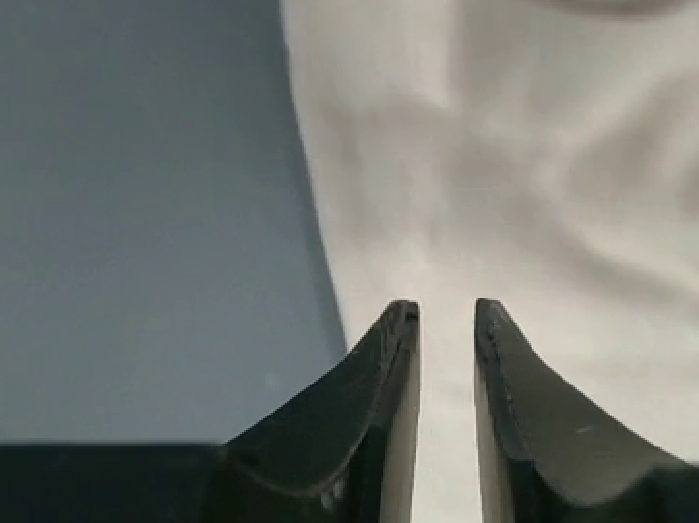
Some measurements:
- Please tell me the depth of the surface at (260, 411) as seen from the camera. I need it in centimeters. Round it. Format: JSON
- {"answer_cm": 22}
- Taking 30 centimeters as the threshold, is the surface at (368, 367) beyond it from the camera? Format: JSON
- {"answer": false}
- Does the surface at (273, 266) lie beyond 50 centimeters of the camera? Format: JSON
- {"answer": false}
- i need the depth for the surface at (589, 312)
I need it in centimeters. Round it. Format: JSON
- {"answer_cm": 20}
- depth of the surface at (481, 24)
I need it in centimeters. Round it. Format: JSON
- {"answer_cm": 15}
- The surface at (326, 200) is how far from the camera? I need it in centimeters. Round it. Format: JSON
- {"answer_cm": 18}
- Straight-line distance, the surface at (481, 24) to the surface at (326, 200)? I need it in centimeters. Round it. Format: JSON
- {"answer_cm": 5}
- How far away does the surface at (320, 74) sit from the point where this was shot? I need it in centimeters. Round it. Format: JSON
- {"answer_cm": 16}
